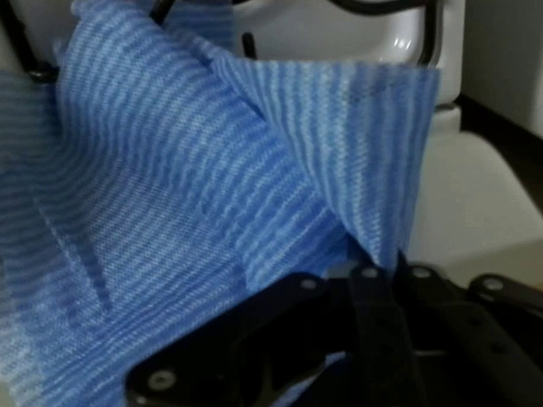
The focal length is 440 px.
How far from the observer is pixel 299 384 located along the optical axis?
11.7 cm

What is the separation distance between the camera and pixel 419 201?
0.247 meters

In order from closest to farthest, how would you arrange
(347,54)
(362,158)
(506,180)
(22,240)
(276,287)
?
(276,287), (362,158), (22,240), (506,180), (347,54)

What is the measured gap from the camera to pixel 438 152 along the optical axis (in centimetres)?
27.0

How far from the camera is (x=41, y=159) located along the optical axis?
0.814 feet

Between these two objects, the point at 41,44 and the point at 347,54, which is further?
the point at 347,54

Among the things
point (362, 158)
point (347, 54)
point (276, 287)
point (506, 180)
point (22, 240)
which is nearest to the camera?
point (276, 287)

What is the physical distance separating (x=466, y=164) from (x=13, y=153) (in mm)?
258

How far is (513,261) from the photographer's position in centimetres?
22.5

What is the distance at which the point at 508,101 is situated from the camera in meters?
0.358

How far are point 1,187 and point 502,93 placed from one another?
1.210 ft

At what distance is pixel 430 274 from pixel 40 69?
224 millimetres

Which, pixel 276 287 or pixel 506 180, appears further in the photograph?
pixel 506 180

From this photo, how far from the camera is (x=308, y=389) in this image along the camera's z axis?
3.41 inches

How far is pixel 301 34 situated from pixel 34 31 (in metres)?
0.146

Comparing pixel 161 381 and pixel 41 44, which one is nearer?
pixel 161 381

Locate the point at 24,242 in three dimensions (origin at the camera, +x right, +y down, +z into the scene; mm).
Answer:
(-123, 20, 222)

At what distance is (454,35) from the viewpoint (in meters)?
0.265

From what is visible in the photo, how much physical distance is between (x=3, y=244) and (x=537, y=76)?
36.8 cm

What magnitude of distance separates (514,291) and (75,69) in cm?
22.1

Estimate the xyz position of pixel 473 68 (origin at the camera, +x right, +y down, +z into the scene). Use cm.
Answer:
(17.7, -11.8, 37.7)

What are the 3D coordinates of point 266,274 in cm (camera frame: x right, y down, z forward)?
(-0.2, 2.8, 17.4)

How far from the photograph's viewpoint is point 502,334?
0.091m
